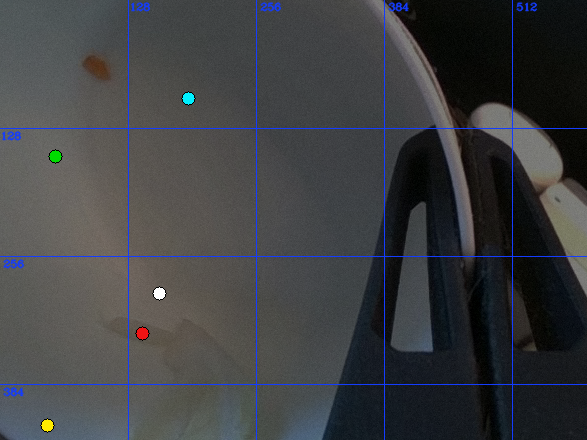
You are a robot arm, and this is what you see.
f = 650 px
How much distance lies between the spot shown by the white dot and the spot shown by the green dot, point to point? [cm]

around 4.3 centimeters

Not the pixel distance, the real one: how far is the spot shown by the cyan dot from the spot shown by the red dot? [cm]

around 6.0 centimeters

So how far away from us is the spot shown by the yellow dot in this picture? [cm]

around 15.9 centimeters

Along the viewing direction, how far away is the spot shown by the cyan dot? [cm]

around 16.6 centimeters

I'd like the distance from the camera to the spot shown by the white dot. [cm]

around 17.8 centimeters

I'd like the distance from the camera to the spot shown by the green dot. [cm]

around 16.9 centimeters

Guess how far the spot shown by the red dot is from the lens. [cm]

around 17.4 centimeters

